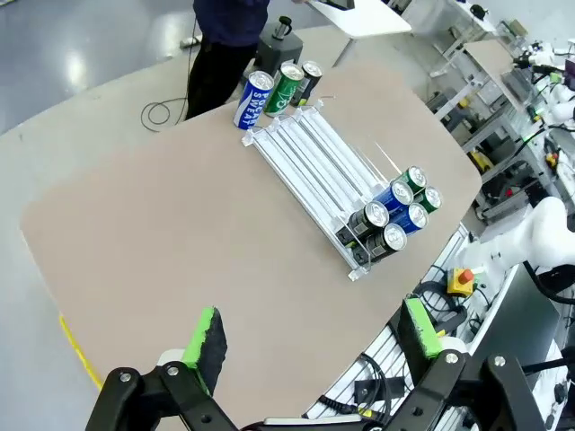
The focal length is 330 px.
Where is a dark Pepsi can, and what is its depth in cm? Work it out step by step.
Position in the image: (396, 197)
Edge pixels: (387, 188), (406, 208)
Span in pixels = √((406 - 387)² + (208 - 188)²) = 28 px
Real span ≈ 5.1 cm
Depth = focal length × real span / span in pixels = 330 × 5.1 / 28 = 60.1 cm
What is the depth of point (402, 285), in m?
0.69
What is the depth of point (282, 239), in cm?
62.4
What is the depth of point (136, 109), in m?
1.63
